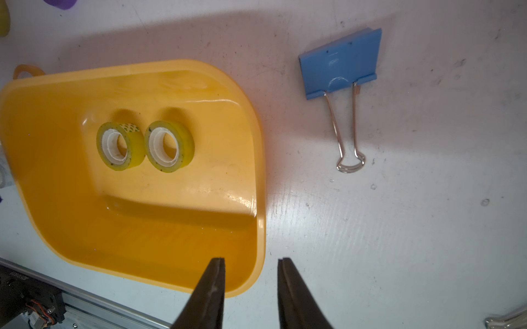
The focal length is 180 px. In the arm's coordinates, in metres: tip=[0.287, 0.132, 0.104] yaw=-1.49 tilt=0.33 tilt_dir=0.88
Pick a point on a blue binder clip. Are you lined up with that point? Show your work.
Blue binder clip: at (341, 62)
Going straight down, the gripper lands at: (280, 196)
Offset right in the picture ≈ 0.042 m
Offset up in the picture ≈ 0.107 m
Picture right, in the arm's axes = (cos(yaw), sin(yaw)) = (cos(-1.49), sin(-1.49)) = (0.081, -0.997)
Picture up, in the arm's axes = (-sin(yaw), cos(yaw)) = (0.997, 0.081)
Move = offset right × picture right + offset up × picture up = 0.042 × (0.081, -0.997) + 0.107 × (0.997, 0.081) = (0.110, -0.033) m
Goal = tip + move = (0.287, 0.132) + (0.110, -0.033) = (0.397, 0.099) m
Distance to move = √(0.110² + (-0.033)²) = 0.115 m
Lined up (within 0.02 m)? 0.115 ≥ 0.02, so no
